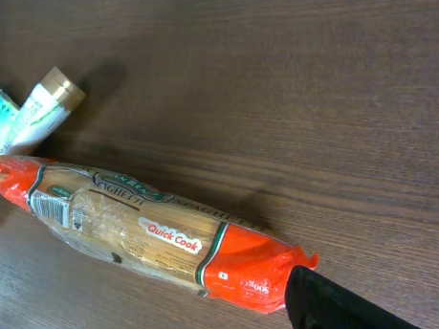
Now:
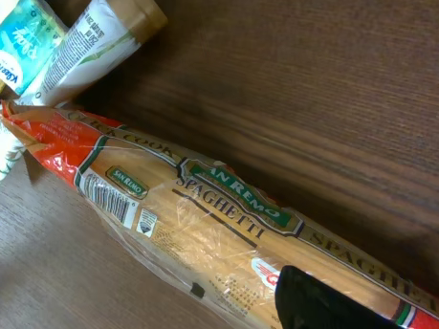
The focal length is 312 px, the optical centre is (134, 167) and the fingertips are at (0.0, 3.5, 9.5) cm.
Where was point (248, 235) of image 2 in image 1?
[134, 204]
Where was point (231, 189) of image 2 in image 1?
[127, 184]
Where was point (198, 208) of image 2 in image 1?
[104, 197]
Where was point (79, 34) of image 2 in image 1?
[27, 108]
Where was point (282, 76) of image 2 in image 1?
[159, 117]
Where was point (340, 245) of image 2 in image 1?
[194, 204]
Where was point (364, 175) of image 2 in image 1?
[214, 166]
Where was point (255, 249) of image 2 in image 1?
[139, 212]
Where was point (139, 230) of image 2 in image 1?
[74, 227]
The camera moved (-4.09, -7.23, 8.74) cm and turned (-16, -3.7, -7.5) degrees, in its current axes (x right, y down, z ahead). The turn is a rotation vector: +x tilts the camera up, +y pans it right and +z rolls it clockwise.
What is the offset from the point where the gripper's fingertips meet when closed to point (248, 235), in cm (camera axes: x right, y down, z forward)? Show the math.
Same point in image 1: (134, 204)
Lens distortion: small
Corrected for the turn = (134, 204) rotated by (16, 3.7, 7.5) degrees = (155, 117)
Disparity in y = 117 - 235 = -118 px
Pixels from centre = 117 - 167 = -50 px
Depth = (focal length * move down - pixels from centre * move ahead) / disparity = (312 * (-7.23) - (-50) * 8.74) / (-118) = (-2255.76 - (-437)) / (-118) = -1818.76 / (-118) = 15.4 cm
Right of the camera = (x - centre x) * depth / focal length = (248 - 134) * 15.4 / 312 = 5.6 cm
Down from the camera = (y - centre y) * depth / focal length = (235 - 167) * 15.4 / 312 = 3.4 cm
From the fingertips = (right, down, depth) - fingertips = (5.6, 3.4, 15.4) - (0.0, 3.5, 9.5) = (5.6, -0.1, 5.9) cm
Between the fingers? no
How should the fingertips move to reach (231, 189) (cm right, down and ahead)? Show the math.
Same point in image 1: (127, 184)
Lens distortion: small
Corrected for the turn = (127, 184) rotated by (16, 3.7, 7.5) degrees = (151, 96)
Disparity in y = 96 - 189 = -93 px
Pixels from centre = 96 - 167 = -71 px
Depth = (focal length * move down - pixels from centre * move ahead) / disparity = (312 * (-7.23) - (-71) * 8.74) / (-93) = (-2255.76 - (-620.54)) / (-93) = -1635.22 / (-93) = 17.6 cm
Right of the camera = (x - centre x) * depth / focal length = (231 - 134) * 17.6 / 312 = 5.5 cm
Down from the camera = (y - centre y) * depth / focal length = (189 - 167) * 17.6 / 312 = 1.2 cm
From the fingertips = (right, down, depth) - fingertips = (5.5, 1.2, 17.6) - (0.0, 3.5, 9.5) = (5.5, -2.3, 8.1) cm
Between the fingers? no
